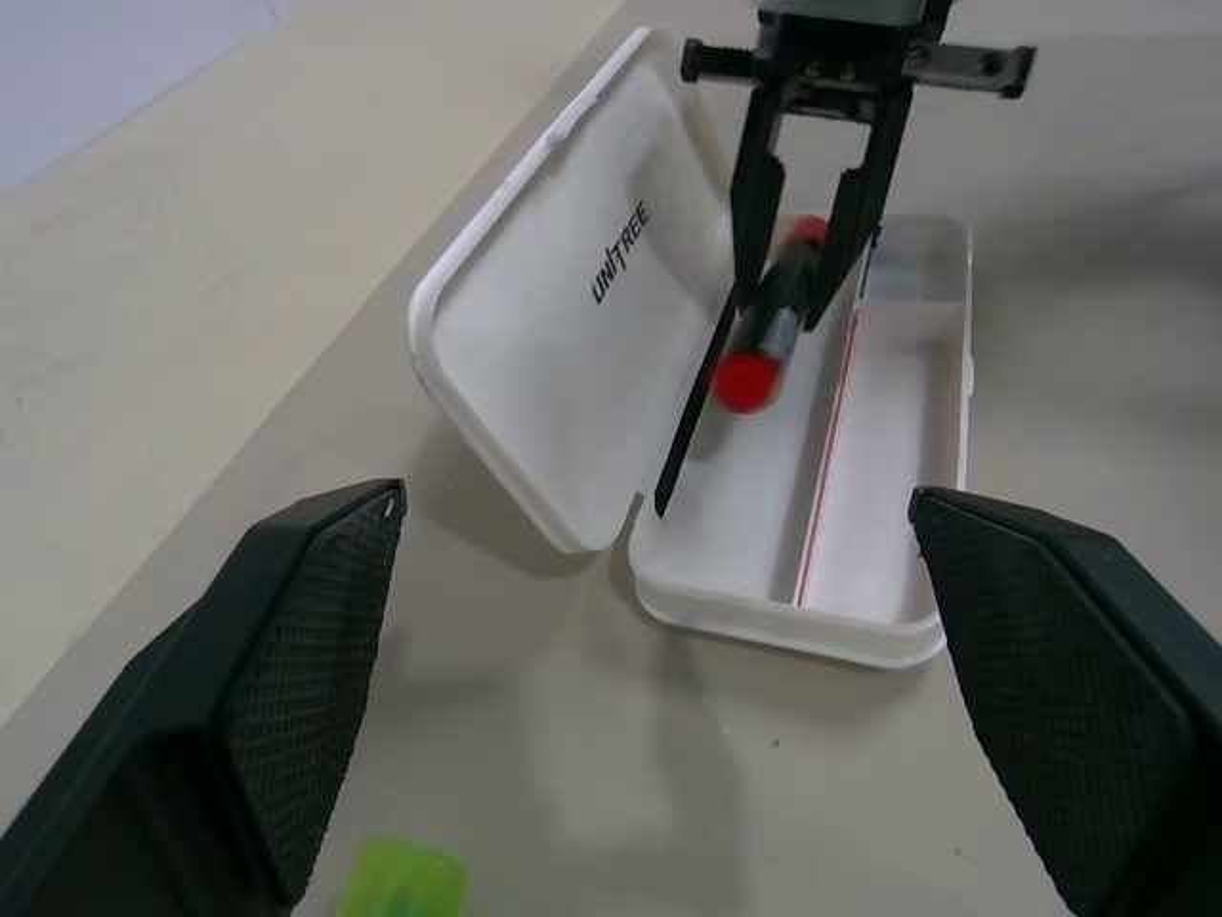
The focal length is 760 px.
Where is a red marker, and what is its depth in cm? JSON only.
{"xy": [749, 373], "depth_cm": 22.4}
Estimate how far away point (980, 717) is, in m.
0.085
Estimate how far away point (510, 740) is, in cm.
19.4
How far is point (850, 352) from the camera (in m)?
0.258
